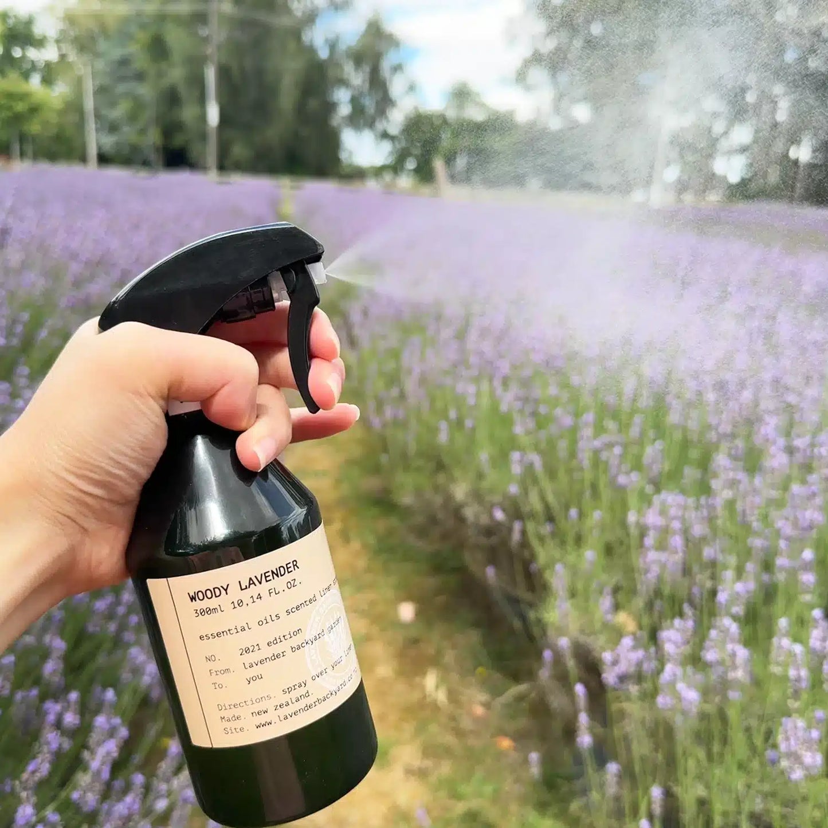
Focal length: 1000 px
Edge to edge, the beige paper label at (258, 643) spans 0.072 m.
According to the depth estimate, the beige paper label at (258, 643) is 0.331 m from the camera.
